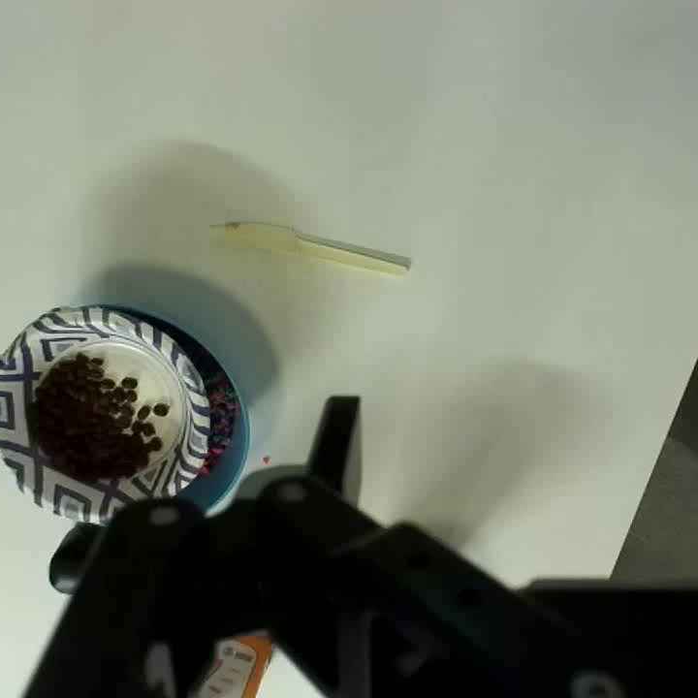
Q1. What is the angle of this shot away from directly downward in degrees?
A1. 20°

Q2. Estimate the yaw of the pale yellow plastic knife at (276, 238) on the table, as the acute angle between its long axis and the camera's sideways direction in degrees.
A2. 8°

